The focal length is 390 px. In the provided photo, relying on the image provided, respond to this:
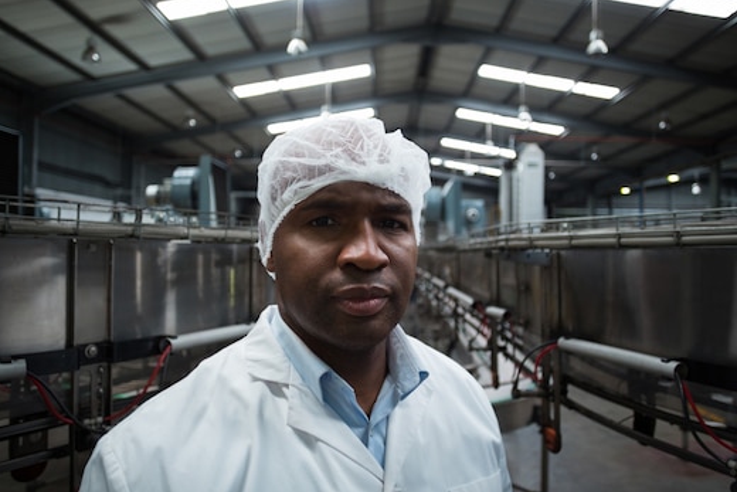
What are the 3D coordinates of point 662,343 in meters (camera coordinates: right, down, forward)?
(1.38, 0.46, 1.85)

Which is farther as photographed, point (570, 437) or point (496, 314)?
point (570, 437)

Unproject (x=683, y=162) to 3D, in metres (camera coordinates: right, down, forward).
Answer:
(2.66, -0.70, 3.30)

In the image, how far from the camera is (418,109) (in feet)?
34.7

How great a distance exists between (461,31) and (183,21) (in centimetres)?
426

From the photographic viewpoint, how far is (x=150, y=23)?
4881 mm

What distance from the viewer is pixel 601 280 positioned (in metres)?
2.21

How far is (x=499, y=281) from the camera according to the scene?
12.0ft

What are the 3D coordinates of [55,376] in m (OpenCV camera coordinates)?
(-1.50, 0.63, 1.85)

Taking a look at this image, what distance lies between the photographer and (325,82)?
7783 mm

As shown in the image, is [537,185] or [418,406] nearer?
[418,406]

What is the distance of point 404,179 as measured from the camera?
3.05ft

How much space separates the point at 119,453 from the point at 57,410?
56.9 inches

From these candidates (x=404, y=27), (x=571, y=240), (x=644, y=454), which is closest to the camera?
(x=571, y=240)

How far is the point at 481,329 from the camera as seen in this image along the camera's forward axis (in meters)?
3.92

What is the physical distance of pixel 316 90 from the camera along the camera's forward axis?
818 centimetres

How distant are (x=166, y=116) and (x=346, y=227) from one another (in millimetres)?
7870

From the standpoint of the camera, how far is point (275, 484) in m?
0.78

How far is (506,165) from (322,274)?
679 centimetres

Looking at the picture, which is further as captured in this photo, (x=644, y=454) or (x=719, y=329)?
(x=644, y=454)

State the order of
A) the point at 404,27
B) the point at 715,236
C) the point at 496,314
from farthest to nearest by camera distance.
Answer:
the point at 404,27, the point at 496,314, the point at 715,236

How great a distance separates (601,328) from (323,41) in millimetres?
6124

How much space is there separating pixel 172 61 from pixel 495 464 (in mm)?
6813
